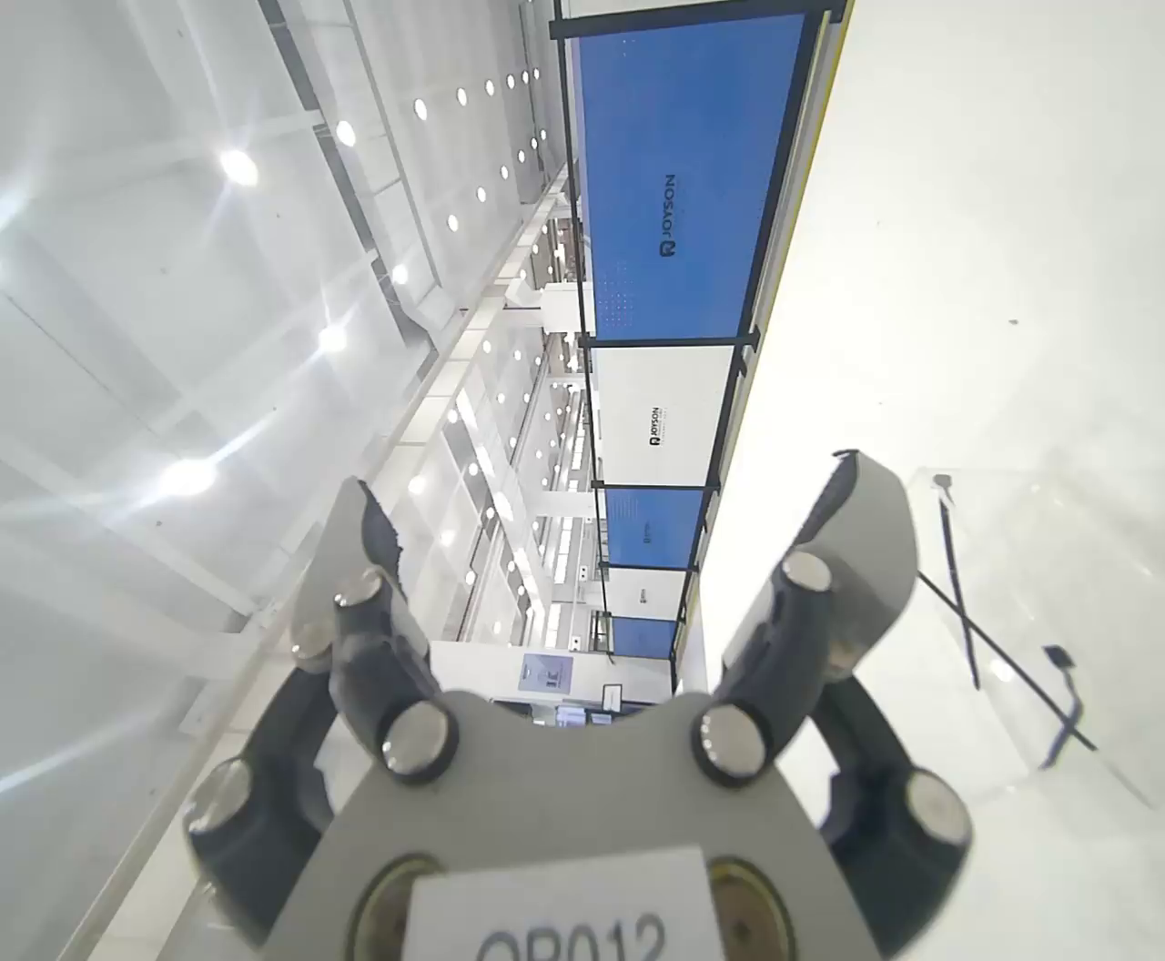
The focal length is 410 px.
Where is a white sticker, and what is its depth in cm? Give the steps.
Pixel: (559, 904)
Opposite edges: (410, 903), (713, 903)
Size in pixels = 713 - 410 = 303 px
True size ~ 3.3 cm
Depth = focal length * true size / size in pixels = 410 * 3.3 / 303 = 4.5 cm
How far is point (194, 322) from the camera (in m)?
2.28
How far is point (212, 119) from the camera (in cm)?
223.8
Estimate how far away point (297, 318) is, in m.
2.82
